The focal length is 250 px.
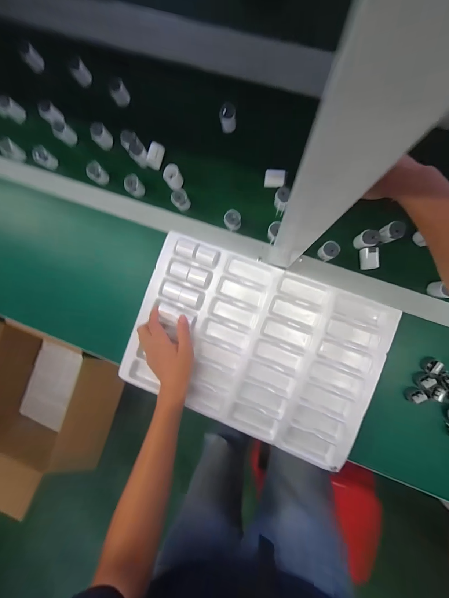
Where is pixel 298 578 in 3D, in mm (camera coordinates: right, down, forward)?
(108, 405, 365)

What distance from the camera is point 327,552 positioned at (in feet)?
1.408

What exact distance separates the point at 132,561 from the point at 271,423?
284 mm

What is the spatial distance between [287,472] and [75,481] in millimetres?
1358

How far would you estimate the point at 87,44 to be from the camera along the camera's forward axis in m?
0.596

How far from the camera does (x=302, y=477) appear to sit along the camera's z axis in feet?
1.857

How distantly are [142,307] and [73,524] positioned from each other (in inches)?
60.02

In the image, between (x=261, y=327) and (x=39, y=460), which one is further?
(x=39, y=460)

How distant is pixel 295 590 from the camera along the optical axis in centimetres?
35.5

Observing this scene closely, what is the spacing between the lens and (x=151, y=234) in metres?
0.791

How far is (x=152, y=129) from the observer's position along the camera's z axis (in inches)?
31.79

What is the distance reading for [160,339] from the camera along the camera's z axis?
466mm

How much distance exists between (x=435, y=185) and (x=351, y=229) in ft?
0.489

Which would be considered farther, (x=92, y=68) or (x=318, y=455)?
(x=92, y=68)

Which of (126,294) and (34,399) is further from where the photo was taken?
(34,399)

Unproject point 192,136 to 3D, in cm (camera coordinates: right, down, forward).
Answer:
(-11.4, -57.1, 88.2)

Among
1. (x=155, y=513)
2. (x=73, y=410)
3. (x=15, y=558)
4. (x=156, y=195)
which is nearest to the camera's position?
(x=155, y=513)

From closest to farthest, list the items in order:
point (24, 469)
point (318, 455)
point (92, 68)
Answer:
1. point (318, 455)
2. point (92, 68)
3. point (24, 469)

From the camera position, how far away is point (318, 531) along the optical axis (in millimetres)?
454

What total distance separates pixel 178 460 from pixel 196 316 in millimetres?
594

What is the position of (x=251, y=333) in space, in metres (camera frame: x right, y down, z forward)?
(0.051, 0.068, 0.486)

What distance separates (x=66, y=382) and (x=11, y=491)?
430mm

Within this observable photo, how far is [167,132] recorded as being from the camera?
2.748ft
